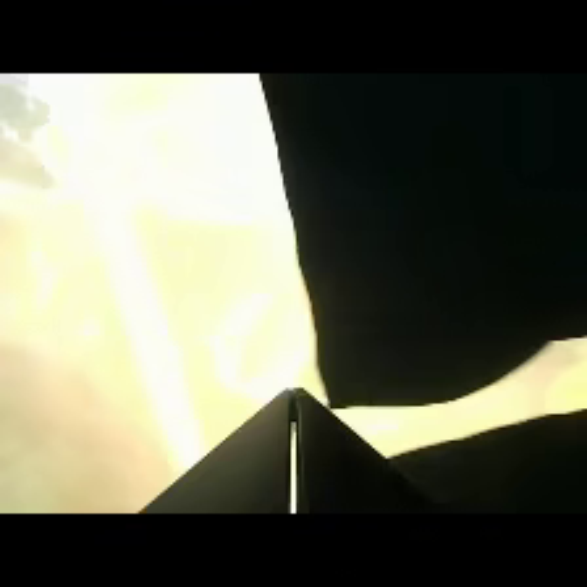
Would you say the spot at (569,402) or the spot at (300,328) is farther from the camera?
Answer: The spot at (300,328)
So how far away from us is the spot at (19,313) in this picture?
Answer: Approx. 405 mm
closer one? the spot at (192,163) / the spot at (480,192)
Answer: The spot at (480,192)
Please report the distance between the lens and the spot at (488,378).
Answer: Approx. 266 mm
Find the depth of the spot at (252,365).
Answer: Approx. 326 mm
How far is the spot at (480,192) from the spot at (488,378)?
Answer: Approx. 78 mm
